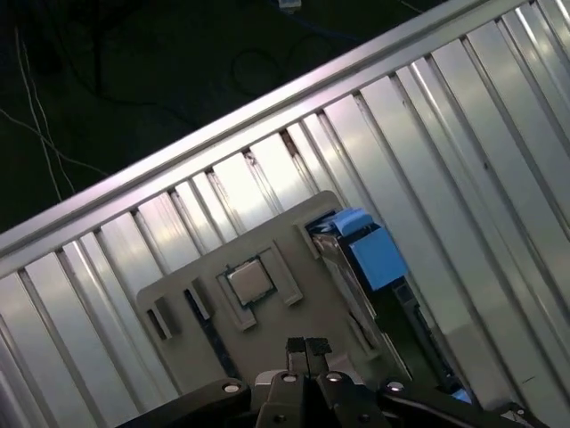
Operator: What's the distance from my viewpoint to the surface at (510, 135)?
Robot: Looks like 34.2 cm.
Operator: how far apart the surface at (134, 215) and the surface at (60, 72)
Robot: Straight line: 113.0 cm.
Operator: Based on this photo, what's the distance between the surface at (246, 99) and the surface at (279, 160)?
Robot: ~91.9 cm
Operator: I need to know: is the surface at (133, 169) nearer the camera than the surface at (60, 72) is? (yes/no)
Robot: yes
